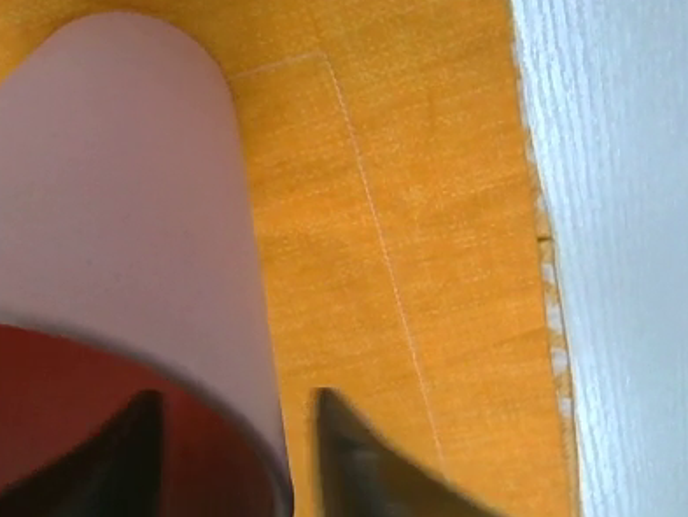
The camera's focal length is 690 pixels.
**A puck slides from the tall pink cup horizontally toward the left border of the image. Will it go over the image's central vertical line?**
no

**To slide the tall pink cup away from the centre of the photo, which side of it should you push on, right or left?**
right

